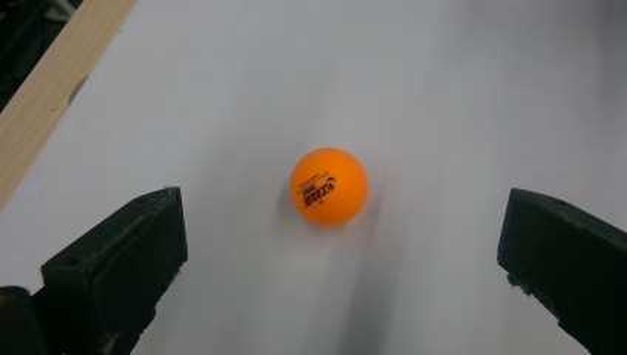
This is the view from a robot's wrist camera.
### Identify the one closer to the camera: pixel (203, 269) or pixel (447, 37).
pixel (203, 269)

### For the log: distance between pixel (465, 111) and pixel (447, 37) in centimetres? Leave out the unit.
6.1

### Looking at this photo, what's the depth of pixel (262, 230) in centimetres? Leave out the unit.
18.9

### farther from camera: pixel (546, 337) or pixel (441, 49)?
pixel (441, 49)

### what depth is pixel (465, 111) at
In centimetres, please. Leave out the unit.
19.9

